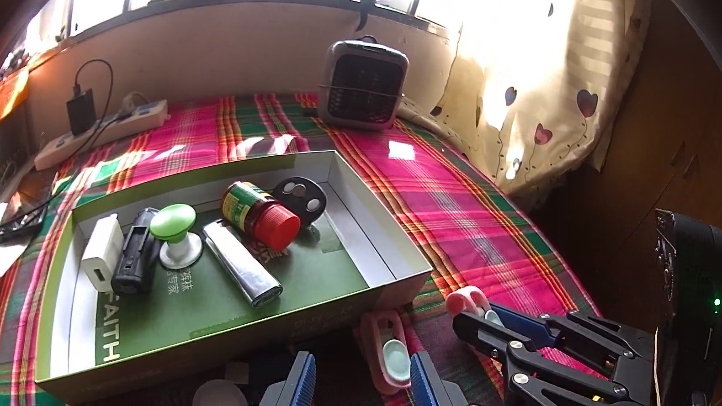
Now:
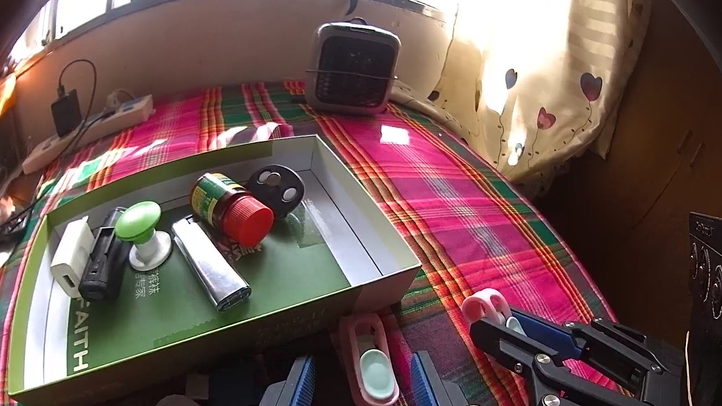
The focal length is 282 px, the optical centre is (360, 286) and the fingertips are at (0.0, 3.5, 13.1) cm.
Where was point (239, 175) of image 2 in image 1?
[265, 184]
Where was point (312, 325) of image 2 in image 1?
[340, 319]
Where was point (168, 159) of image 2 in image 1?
[190, 165]
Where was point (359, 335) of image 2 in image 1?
[381, 328]
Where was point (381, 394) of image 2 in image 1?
[401, 377]
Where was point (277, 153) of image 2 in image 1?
[298, 166]
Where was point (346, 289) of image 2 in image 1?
[364, 290]
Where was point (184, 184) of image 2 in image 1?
[213, 190]
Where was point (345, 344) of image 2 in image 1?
[367, 336]
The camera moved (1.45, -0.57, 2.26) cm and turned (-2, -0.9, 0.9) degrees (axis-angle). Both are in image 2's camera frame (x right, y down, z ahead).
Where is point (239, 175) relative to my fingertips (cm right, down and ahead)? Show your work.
In image 1: (265, 184)
Lens distortion: too large to triangulate
Depth by eye ≈ 19.8 cm
Right of the camera ≈ -9.6 cm
Down from the camera ≈ -8.8 cm
From the fingertips = (right, down, depth) - fingertips = (-9.6, -8.8, 19.8) - (0.0, 3.5, 13.1) = (-9.6, -12.3, 6.7) cm
Between the fingers? no
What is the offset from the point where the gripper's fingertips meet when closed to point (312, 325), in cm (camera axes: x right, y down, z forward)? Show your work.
In image 1: (340, 319)
Lens distortion: small
Corrected for the turn = (340, 319) rotated by (2, 0.9, -0.9) degrees = (345, 309)
Parallax in x = 345 - 312 = 33 px
Pixels from centre = 345 - 360 = -15 px
Depth = (focal length * move right - pixels from centre * move ahead) / parallax = (282 * 1.45 - (-15) * 2.26) / 33 = (408.9 - (-33.9)) / 33 = 442.8 / 33 = 13.4 cm
Right of the camera = (x - centre x) * depth / focal length = (312 - 360) * 13.4 / 282 = -2.3 cm
Down from the camera = (y - centre y) * depth / focal length = (325 - 286) * 13.4 / 282 = 1.9 cm
From the fingertips = (right, down, depth) - fingertips = (-2.3, 1.9, 13.4) - (0.0, 3.5, 13.1) = (-2.3, -1.6, 0.3) cm
Between the fingers? maybe
